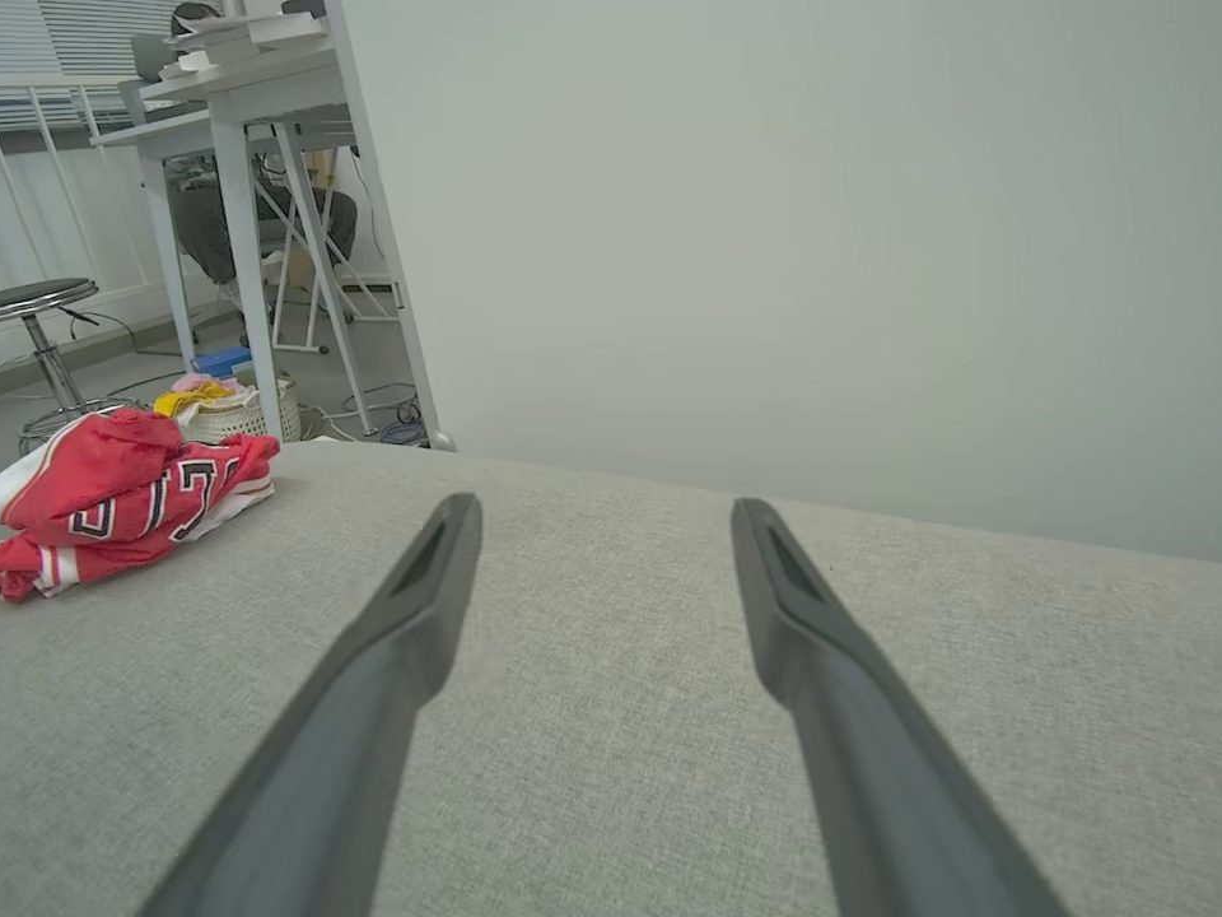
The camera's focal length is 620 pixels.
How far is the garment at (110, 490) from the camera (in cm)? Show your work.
Actual size ~ 10.3 cm
Edge pixels: (86, 415), (135, 567)
Apparent size = sqrt((135 - 86)**2 + (567 - 415)**2) = 160 px
Distance from the camera = focal length * actual size / apparent size = 620 * 10.3 / 160 = 39.9 cm
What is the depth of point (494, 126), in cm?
63.8
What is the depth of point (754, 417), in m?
0.65
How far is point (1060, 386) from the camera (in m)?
0.50
